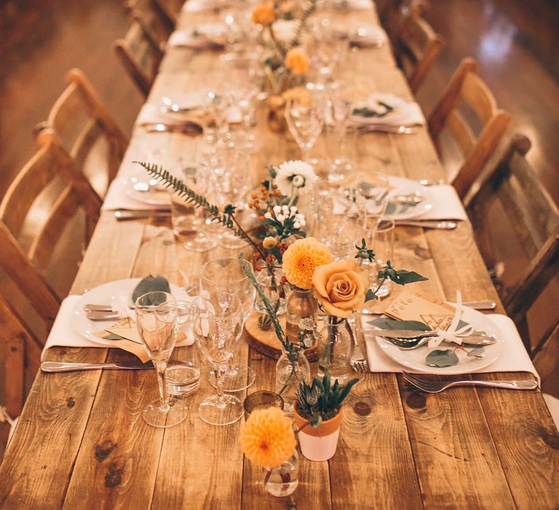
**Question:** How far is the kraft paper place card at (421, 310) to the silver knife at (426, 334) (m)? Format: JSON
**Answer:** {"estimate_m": 0.07}

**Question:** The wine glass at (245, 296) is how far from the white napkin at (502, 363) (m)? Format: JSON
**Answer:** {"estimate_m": 0.41}

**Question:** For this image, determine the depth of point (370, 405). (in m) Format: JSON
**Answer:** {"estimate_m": 1.56}

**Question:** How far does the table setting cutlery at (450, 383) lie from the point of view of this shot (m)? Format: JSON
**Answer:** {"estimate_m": 1.59}

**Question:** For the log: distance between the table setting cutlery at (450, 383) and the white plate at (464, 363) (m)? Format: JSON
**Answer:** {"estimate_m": 0.05}

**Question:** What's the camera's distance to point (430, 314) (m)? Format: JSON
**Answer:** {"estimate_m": 1.70}

